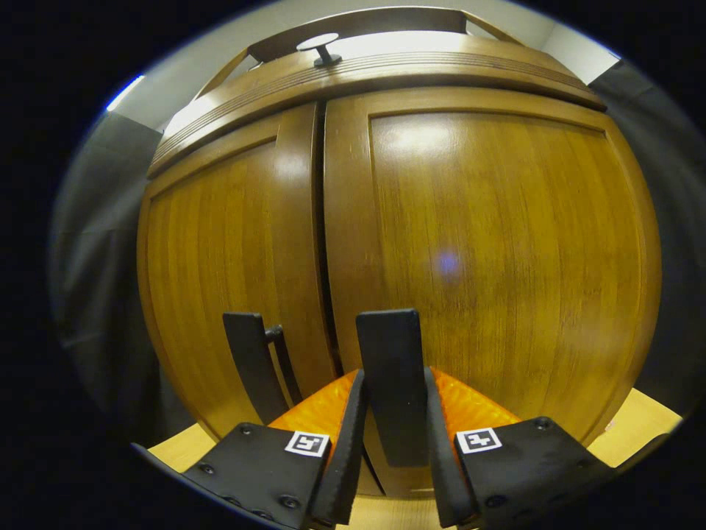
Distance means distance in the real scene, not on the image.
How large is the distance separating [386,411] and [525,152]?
0.719 feet

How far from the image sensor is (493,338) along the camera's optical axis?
0.132 meters

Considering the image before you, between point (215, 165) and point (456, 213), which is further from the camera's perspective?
point (215, 165)

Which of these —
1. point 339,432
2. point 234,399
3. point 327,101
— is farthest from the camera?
point 234,399

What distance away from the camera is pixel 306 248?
0.155 meters

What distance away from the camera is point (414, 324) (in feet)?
0.363

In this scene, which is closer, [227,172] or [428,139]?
[428,139]

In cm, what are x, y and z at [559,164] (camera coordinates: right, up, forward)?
(15.3, 9.2, 11.2)

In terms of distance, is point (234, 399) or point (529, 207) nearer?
point (529, 207)

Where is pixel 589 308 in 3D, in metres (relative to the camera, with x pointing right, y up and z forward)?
(0.180, -0.038, 0.109)

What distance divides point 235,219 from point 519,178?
0.220 metres

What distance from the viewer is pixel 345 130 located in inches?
5.86

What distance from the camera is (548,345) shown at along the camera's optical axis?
0.120 meters

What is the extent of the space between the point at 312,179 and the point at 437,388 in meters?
0.170

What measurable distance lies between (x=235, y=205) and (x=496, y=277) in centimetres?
20.8

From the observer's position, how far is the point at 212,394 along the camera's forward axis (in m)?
0.202

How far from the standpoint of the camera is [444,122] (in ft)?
0.436

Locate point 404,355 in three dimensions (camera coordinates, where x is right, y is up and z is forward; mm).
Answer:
(25, -52, 110)

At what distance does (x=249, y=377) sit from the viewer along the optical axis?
5.13 inches

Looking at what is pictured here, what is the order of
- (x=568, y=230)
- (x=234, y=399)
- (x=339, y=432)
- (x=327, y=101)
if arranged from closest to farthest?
(x=339, y=432), (x=568, y=230), (x=327, y=101), (x=234, y=399)

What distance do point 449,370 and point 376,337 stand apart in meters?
0.075

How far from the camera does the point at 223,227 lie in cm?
17.9

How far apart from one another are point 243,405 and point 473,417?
23.1 centimetres
